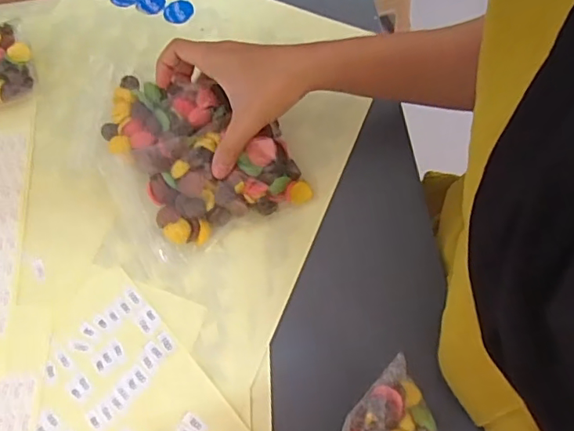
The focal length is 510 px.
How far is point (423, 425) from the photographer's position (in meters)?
0.32

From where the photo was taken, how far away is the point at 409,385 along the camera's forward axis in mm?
329

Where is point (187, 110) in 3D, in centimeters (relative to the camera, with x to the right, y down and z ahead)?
(-8.0, -8.5, 40.2)

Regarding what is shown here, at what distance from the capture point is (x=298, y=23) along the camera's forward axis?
0.47 metres

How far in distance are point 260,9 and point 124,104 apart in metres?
0.17

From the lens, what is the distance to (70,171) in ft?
1.39

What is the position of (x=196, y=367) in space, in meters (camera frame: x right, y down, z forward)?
(-0.065, 0.108, 0.378)

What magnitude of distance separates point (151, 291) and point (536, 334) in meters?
0.27

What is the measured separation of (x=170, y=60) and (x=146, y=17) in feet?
0.43

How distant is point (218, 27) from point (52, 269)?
0.26m

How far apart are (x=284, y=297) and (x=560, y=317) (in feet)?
0.69

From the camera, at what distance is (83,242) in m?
0.41

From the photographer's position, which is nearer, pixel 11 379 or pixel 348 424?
pixel 348 424

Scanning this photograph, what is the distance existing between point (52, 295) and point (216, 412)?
0.16 meters

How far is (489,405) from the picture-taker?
31.8 centimetres

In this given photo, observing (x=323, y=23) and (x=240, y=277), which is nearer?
(x=240, y=277)

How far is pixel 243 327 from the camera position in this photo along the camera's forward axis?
1.257 feet

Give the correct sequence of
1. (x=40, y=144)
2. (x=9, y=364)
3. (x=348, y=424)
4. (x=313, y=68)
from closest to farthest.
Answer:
1. (x=348, y=424)
2. (x=313, y=68)
3. (x=9, y=364)
4. (x=40, y=144)

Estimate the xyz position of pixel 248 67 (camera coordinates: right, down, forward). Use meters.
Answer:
(-0.027, -0.106, 0.352)

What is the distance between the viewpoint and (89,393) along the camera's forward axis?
14.89 inches

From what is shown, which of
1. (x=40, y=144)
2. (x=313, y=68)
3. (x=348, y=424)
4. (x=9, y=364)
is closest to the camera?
(x=348, y=424)

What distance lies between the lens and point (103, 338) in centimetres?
39.0

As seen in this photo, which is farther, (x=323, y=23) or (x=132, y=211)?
(x=323, y=23)
